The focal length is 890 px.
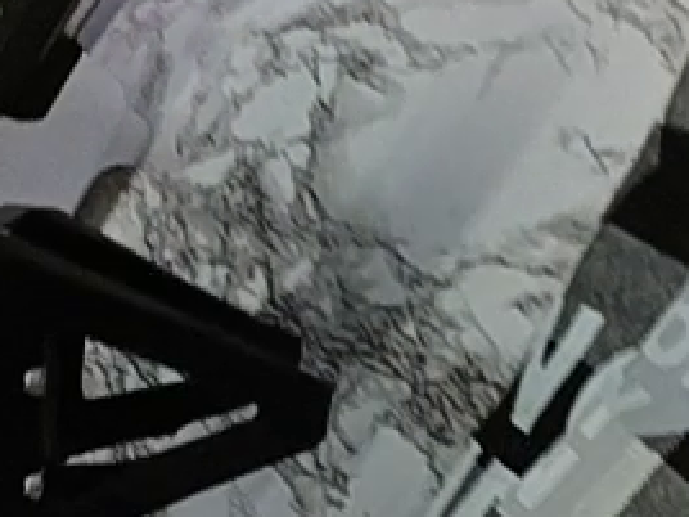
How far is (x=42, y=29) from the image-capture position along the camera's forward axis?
0.192 meters

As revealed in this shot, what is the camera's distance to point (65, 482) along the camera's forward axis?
6.77 inches

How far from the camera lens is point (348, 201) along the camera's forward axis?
0.328 metres

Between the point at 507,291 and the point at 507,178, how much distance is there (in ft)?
0.138

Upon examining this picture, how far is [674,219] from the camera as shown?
0.682ft

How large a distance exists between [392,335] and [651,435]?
0.112m

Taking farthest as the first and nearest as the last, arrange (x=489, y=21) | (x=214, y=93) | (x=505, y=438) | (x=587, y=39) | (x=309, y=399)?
(x=214, y=93) > (x=489, y=21) > (x=587, y=39) > (x=505, y=438) > (x=309, y=399)

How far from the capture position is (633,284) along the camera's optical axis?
20.7 centimetres

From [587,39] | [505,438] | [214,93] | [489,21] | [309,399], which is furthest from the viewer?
[214,93]

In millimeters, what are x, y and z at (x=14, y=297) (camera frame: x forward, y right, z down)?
(161, -63, 7)

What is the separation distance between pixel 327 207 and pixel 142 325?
0.170 meters

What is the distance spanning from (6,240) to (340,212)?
17.9 cm

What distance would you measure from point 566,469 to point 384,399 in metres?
0.087

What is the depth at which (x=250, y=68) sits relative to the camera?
0.427 m

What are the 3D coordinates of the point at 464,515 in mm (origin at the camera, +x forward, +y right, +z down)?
(209, 29, 63)

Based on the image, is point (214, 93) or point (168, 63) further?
point (168, 63)

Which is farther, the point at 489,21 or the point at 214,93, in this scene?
the point at 214,93

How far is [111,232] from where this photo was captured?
17.48 inches

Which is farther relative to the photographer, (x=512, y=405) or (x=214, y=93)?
(x=214, y=93)

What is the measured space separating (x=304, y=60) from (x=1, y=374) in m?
0.266

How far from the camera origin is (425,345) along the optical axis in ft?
0.890

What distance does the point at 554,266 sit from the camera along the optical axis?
0.829 ft

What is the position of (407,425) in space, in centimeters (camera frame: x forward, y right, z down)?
(26.2, 1.9, 5.0)
